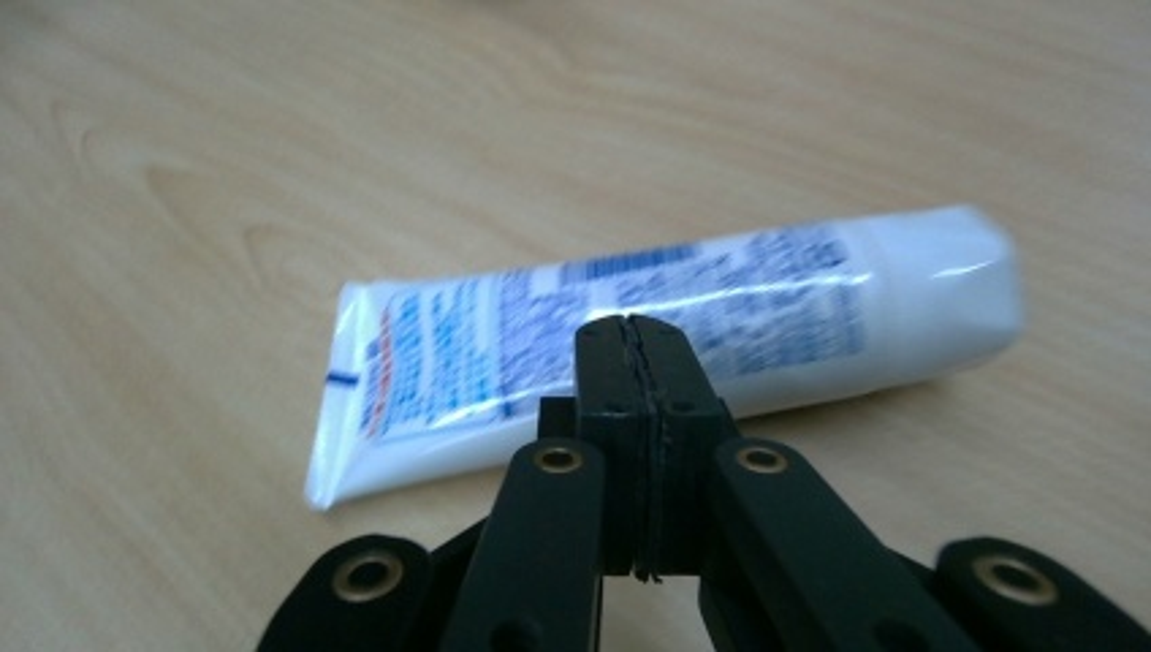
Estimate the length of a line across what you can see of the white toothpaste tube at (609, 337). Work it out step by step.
True size ~ 16.0 cm
Edges: (323, 398), (1013, 252)
Size in pixels = sqrt((1013 - 323)**2 + (398 - 252)**2) = 705 px
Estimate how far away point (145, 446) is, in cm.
15.5
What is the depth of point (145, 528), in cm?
14.4
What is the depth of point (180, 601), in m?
0.134
